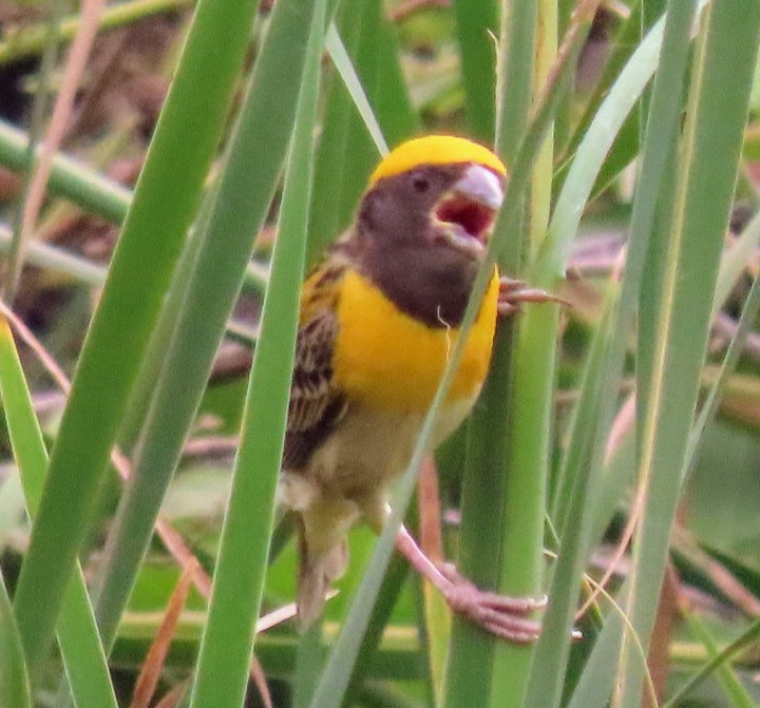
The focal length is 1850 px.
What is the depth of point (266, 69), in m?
0.302
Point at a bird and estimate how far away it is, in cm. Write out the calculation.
Position in the image: (396, 363)
Endpoints: (307, 625), (430, 135)
Apparent span = √((430 − 307)² + (625 − 135)²) = 505 px
Physical span ≈ 12.5 cm
Depth = focal length × physical span ÷ apparent span = 1850 × 12.5 ÷ 505 = 45.8 cm
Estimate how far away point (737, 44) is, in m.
0.303
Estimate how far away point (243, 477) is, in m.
0.302
